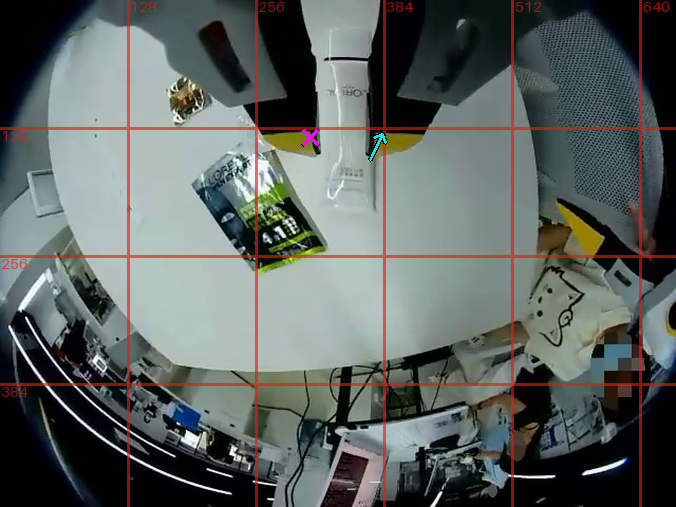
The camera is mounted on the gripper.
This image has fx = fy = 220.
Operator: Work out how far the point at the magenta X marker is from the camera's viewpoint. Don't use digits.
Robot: Ninety-five millimetres.
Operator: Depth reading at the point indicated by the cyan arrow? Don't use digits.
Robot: Eighty-two millimetres.
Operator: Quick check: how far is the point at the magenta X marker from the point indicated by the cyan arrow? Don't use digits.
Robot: Thirty-five millimetres.
